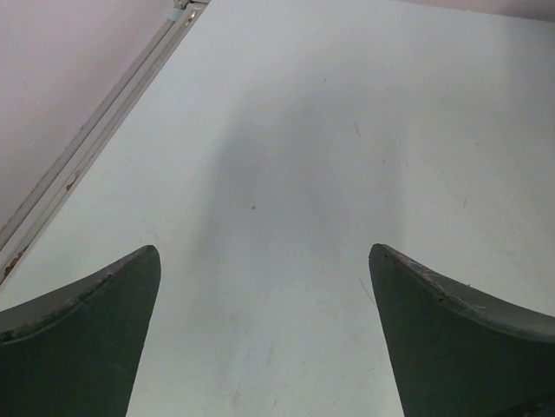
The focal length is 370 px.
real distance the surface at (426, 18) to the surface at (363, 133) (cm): 21.0
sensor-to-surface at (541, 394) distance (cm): 6.0
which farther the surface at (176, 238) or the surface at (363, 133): surface at (363, 133)
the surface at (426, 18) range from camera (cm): 43.7
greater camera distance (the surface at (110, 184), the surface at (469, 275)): surface at (110, 184)
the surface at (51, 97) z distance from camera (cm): 34.2
